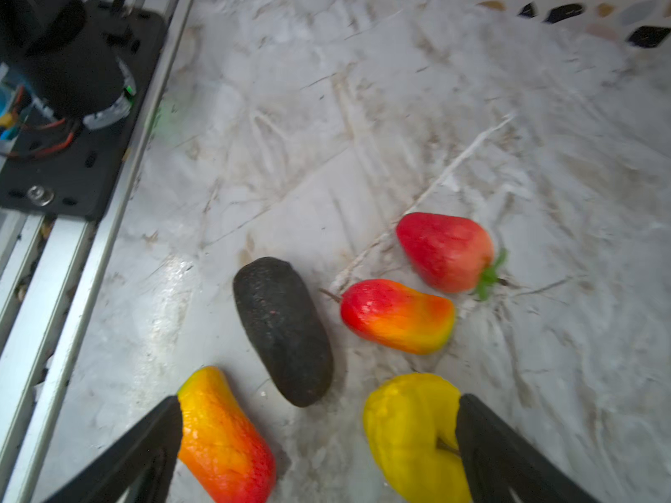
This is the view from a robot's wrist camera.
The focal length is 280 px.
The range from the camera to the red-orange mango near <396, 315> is 194 millimeters.
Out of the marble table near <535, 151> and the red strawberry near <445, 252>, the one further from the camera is the marble table.
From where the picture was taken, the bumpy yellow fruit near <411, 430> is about 159 millimeters away.
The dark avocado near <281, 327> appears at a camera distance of 169 millimeters.
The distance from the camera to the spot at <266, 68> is 275 millimeters.
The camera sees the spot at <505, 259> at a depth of 270 millimeters.
